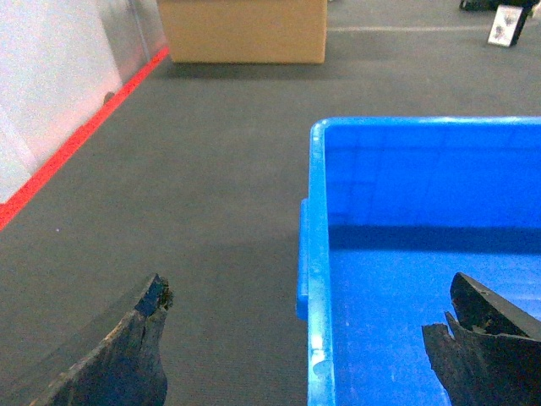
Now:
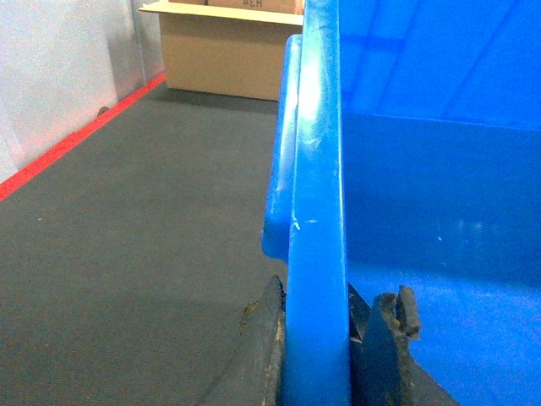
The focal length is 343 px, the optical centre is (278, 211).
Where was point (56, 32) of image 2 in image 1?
[45, 17]
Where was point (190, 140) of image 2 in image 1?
[202, 121]
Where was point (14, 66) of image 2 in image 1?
[8, 63]
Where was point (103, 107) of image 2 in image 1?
[108, 93]
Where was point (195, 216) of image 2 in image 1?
[216, 210]
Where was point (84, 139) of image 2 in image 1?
[94, 131]
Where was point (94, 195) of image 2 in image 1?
[110, 196]
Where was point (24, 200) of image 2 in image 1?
[42, 207]
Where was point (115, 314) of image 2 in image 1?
hidden
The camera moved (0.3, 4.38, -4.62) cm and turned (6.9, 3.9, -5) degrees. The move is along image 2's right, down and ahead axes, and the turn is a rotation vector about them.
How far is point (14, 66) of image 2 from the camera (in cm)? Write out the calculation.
Match in image 1: (8, 63)
Lens distortion: small
Corrected for the turn = (8, 63) rotated by (-6.9, -3.9, 5) degrees = (-5, 79)
Shift in x = -5 − 14 = -19 px
Pixels from centre = -5 − 278 = -283 px
Depth = (focal length × move right − pixels from centre × move ahead) ÷ shift = (343 × 0.3 − (-283) × (-4.62)) ÷ (-19) = (102.9 − 1307.46) ÷ (-19) = -1204.56 ÷ (-19) = 63.4 cm
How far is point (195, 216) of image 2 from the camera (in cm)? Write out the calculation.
Match in image 1: (216, 210)
Lens distortion: small
Corrected for the turn = (216, 210) rotated by (-6.9, -3.9, 5) degrees = (190, 245)
Shift in y = 245 − 216 = 29 px
Pixels from centre = 245 − 211 = 34 px
Depth = (focal length × move down − pixels from centre × move ahead) ÷ shift = (343 × 4.38 − 34 × (-4.62)) ÷ 29 = (1502.34 − (-157.08)) ÷ 29 = 1659.42 ÷ 29 = 57.2 cm
